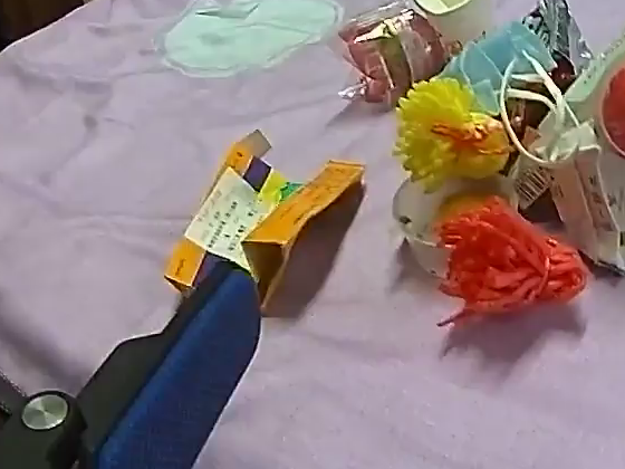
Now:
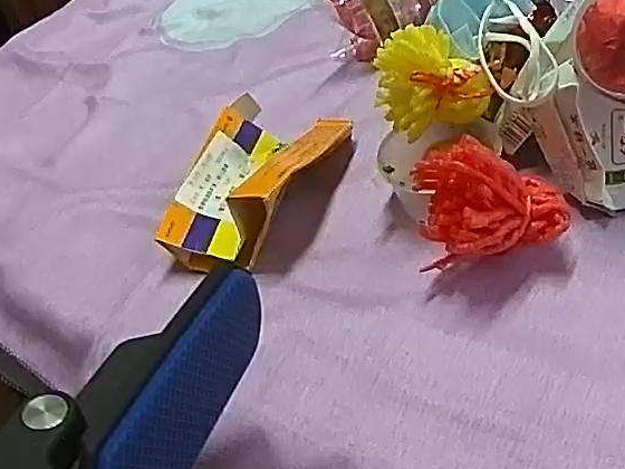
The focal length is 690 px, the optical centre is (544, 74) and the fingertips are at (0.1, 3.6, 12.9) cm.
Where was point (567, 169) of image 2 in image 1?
[581, 228]
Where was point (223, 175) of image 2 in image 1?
[232, 213]
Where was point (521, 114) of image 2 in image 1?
[538, 171]
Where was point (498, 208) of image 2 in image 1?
[519, 268]
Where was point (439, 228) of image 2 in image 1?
[459, 285]
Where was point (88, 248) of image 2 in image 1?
[92, 276]
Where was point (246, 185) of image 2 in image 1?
[261, 229]
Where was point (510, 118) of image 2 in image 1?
[525, 174]
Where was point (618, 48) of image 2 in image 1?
out of view
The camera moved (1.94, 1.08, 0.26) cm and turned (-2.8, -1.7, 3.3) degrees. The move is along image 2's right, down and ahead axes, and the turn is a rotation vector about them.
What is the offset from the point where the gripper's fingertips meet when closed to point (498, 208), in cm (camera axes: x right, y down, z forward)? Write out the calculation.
Same point in image 1: (519, 268)
Lens distortion: small
Without the rotation = (519, 268) rotated by (2.8, 1.7, -3.3) degrees = (550, 233)
Disparity in x = 550 - 498 = 52 px
Pixels from centre = 550 - 544 = 6 px
Depth = (focal length * move right - pixels from centre * move ahead) / disparity = (690 * 1.94 - 6 * 0.26) / 52 = (1338.6 - 1.56) / 52 = 1337.04 / 52 = 25.7 cm
Right of the camera = (x - centre x) * depth / focal length = (498 - 544) * 25.7 / 690 = -1.7 cm
Down from the camera = (y - centre y) * depth / focal length = (208 - 74) * 25.7 / 690 = 5.0 cm
From the fingertips = (right, down, depth) - fingertips = (-1.7, 5.0, 25.7) - (0.1, 3.6, 12.9) = (-1.8, 1.4, 12.8) cm
Between the fingers? no
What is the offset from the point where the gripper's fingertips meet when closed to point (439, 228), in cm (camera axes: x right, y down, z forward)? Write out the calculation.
Same point in image 1: (459, 285)
Lens distortion: small
Without the rotation = (459, 285) rotated by (2.8, 1.7, -3.3) degrees = (492, 252)
Disparity in x = 492 - 439 = 53 px
Pixels from centre = 492 - 544 = -52 px
Depth = (focal length * move right - pixels from centre * move ahead) / disparity = (690 * 1.94 - (-52) * 0.26) / 53 = (1338.6 - (-13.52)) / 53 = 1352.12 / 53 = 25.5 cm
Right of the camera ≈ -4.0 cm
Down from the camera ≈ 5.8 cm
From the fingertips = (right, down, depth) - fingertips = (-4.0, 5.8, 25.5) - (0.1, 3.6, 12.9) = (-4.1, 2.2, 12.6) cm
Between the fingers? no
